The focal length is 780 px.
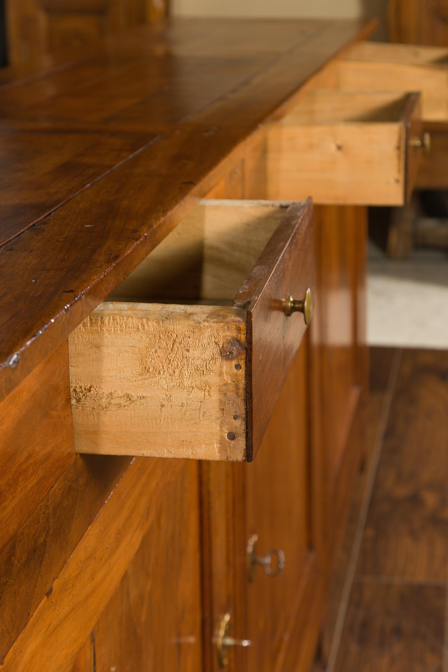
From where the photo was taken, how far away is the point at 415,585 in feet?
6.09

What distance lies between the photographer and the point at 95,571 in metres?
0.59

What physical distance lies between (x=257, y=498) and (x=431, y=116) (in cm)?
82

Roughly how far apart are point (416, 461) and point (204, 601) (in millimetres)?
1608

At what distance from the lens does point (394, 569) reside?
6.30ft

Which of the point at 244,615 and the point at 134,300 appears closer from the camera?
the point at 134,300

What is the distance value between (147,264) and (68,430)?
29 cm

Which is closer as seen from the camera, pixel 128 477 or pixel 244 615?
pixel 128 477

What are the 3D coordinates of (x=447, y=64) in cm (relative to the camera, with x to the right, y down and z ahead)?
(44, -53, 152)

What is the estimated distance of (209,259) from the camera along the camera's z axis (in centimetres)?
77

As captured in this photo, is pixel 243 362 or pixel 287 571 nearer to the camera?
pixel 243 362

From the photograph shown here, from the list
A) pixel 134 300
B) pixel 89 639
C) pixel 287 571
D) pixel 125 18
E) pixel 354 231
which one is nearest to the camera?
pixel 89 639

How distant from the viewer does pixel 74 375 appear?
0.51 meters

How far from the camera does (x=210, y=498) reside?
0.85m

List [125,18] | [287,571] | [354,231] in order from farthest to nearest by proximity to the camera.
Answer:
[125,18]
[354,231]
[287,571]

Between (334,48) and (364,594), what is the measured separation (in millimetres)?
1226

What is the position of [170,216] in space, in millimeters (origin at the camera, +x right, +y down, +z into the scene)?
(-40, -90, 583)

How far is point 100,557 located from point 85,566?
0.08 ft

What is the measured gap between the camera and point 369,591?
6.08 feet

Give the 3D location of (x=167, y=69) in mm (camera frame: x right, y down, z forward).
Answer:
(-97, -456, 1329)

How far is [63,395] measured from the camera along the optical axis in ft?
1.64

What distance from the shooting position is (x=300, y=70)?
1.27 m

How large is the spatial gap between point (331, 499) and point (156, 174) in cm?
122
